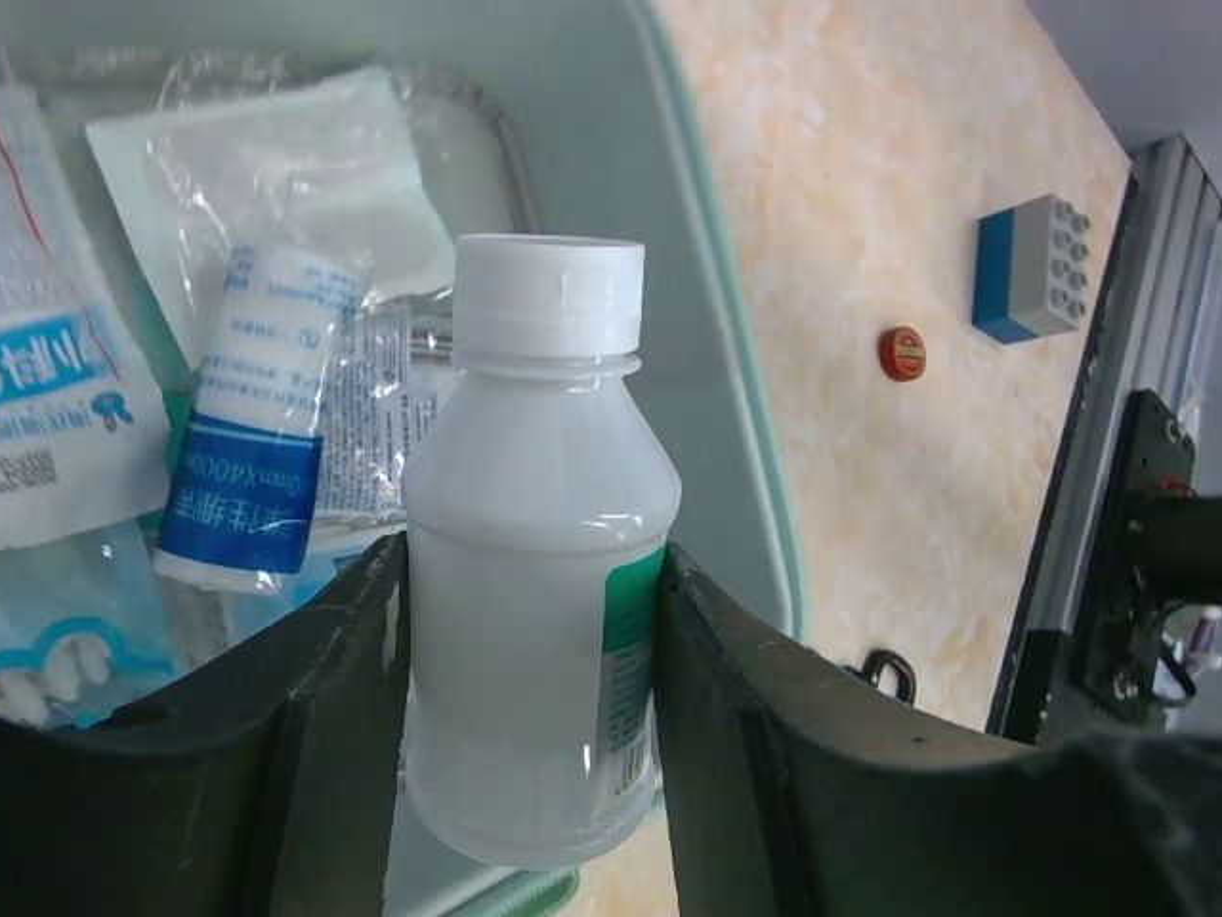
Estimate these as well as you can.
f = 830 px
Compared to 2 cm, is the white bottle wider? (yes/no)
Yes.

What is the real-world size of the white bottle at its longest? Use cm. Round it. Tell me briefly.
That's around 10 cm.

